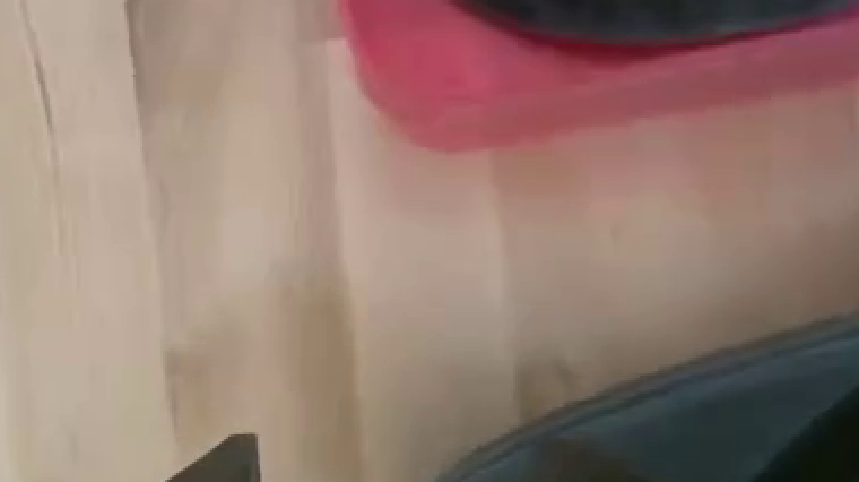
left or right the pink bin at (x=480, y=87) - right
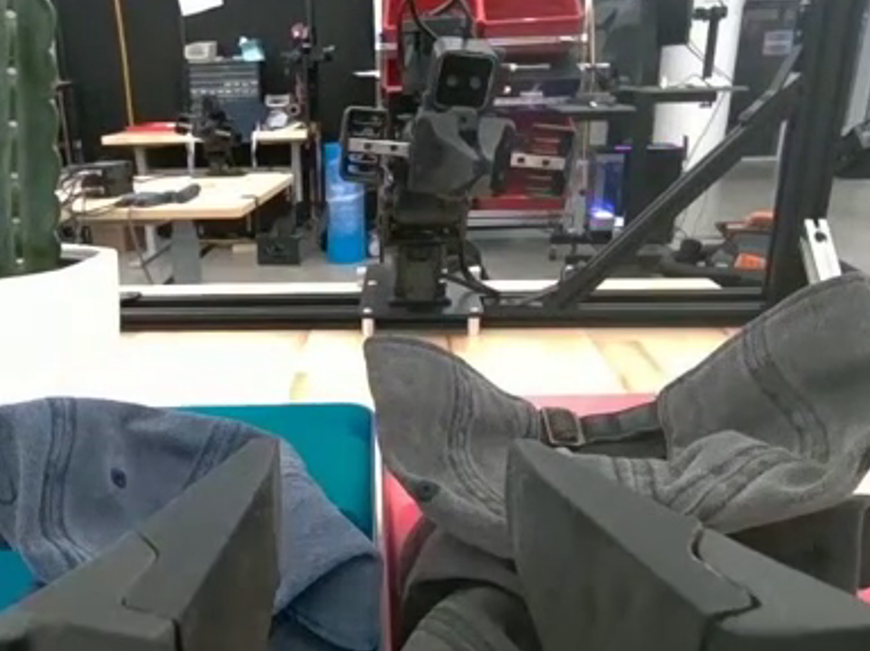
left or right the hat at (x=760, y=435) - right
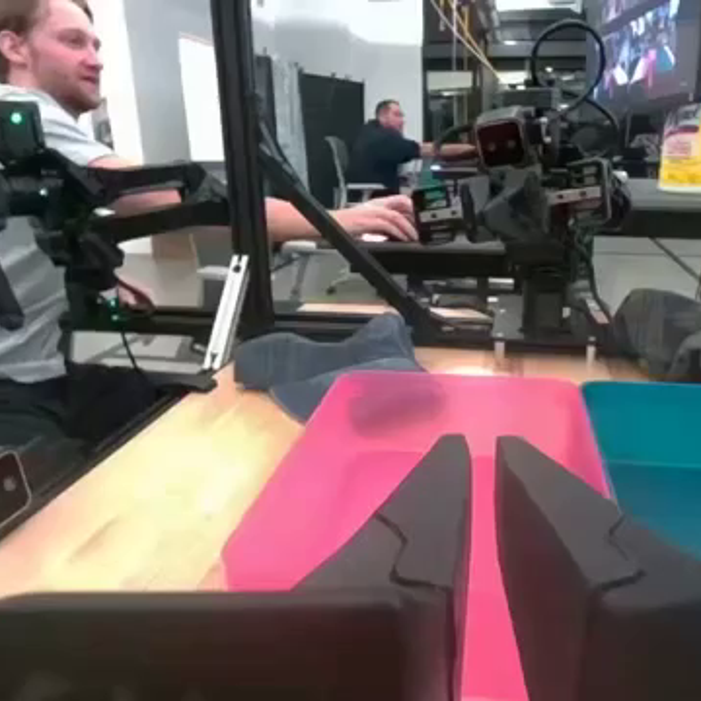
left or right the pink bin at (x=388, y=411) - left
